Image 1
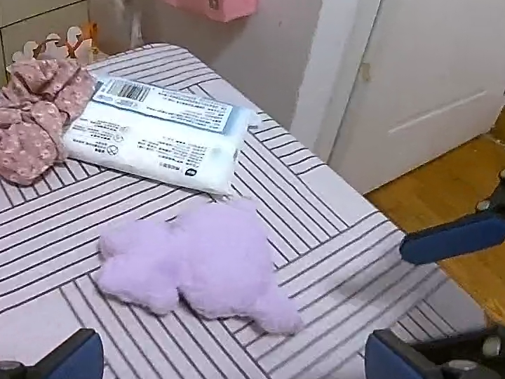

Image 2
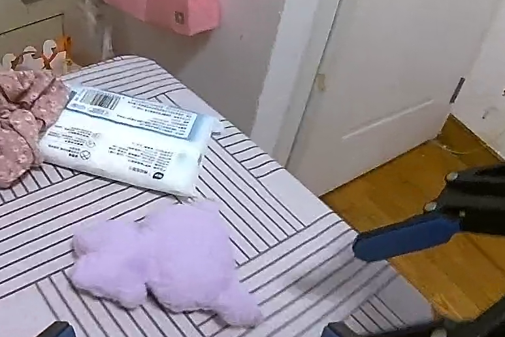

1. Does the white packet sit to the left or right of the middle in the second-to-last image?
left
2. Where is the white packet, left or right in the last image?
left
